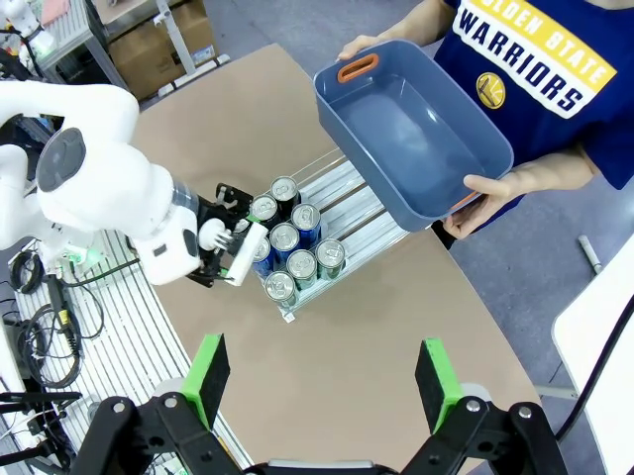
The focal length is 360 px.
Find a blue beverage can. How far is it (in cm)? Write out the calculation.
Location: (284, 237)
Edges: (270, 243), (298, 243)
Apparent span = 298 - 270 = 28 px
Physical span ≈ 4.8 cm
Depth = focal length × physical span / apparent span = 360 × 4.8 / 28 = 61.7 cm
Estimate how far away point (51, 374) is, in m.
0.799
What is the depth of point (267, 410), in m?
0.673
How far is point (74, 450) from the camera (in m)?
0.751
